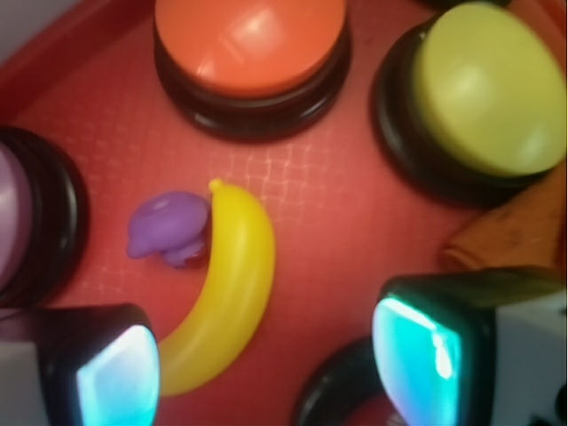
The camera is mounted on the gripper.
Between the point at <238, 144> and the banana seen at <226, 280>, how far is it? 2 inches
farther from camera: the banana seen at <226, 280> or the point at <164, 162>? the point at <164, 162>
farther from camera: the point at <33, 77> or the point at <512, 40>? the point at <33, 77>
Tell me the distance between the camera and the point at <197, 185>. 5 inches
How much distance separates the camera from the point at <238, 144>? 5 inches
